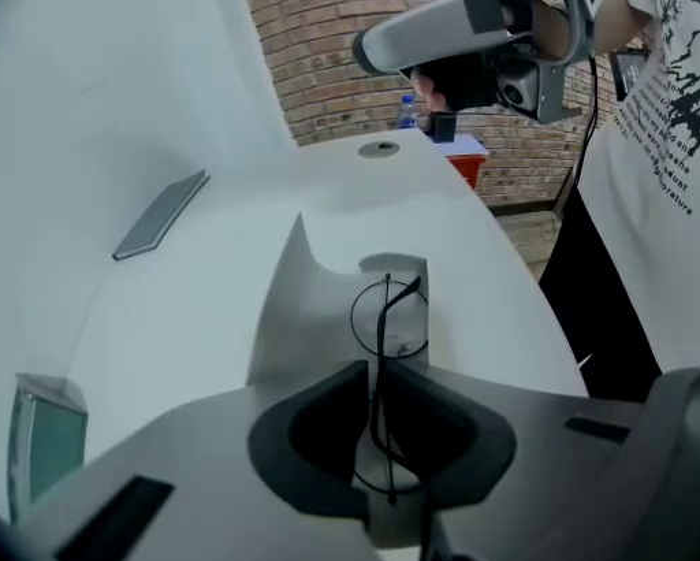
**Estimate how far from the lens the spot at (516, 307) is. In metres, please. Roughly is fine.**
Around 0.13 metres.

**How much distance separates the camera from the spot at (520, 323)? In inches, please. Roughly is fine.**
Roughly 5 inches from the viewpoint.

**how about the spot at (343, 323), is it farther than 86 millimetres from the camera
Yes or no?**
Yes

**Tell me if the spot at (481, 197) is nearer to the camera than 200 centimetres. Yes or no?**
Yes

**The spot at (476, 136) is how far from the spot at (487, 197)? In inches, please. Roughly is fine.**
They're about 18 inches apart.

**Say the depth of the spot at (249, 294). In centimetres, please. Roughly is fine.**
Looks like 19 centimetres.

